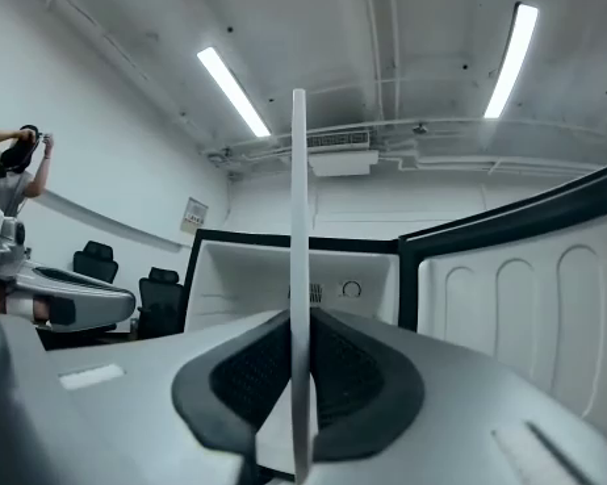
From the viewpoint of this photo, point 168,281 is 1.97 m away.
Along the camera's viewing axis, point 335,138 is 2.30 m out.
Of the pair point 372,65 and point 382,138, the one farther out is point 382,138.
